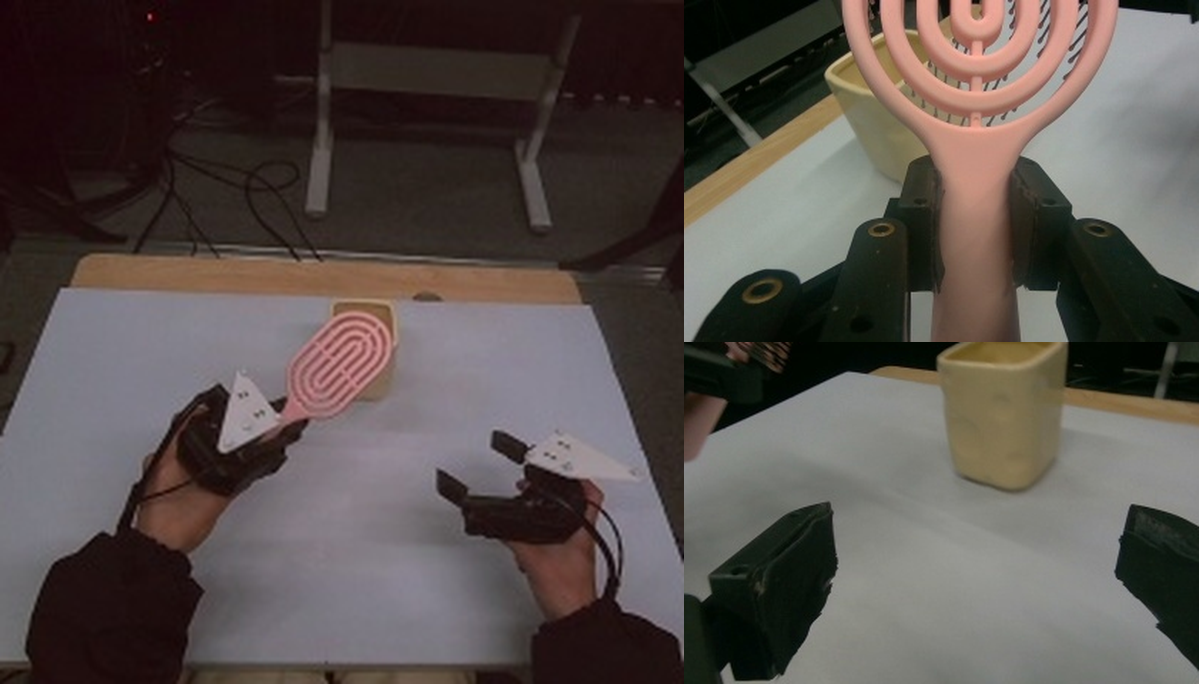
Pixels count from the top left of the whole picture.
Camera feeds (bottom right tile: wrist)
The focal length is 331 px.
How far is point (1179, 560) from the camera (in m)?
0.07
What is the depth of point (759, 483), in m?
0.36
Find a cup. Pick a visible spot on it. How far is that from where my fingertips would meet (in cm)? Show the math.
Where the fingertips would meet: at (968, 521), depth ~ 11.2 cm
Cup: at (1004, 407), depth ~ 23.5 cm
Forward = object depth - fingertip depth = 23.5 - 11.2 = 12.3 cm
Right of the fingertips ~ 3.5 cm
Down from the fingertips ~ -7.4 cm
Total distance = sqrt(forward**2 + right**2 + down**2) = sqrt(12.3**2 + 3.5**2 + (-7.4)**2) = 14.8 cm
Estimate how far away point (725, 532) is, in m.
0.30
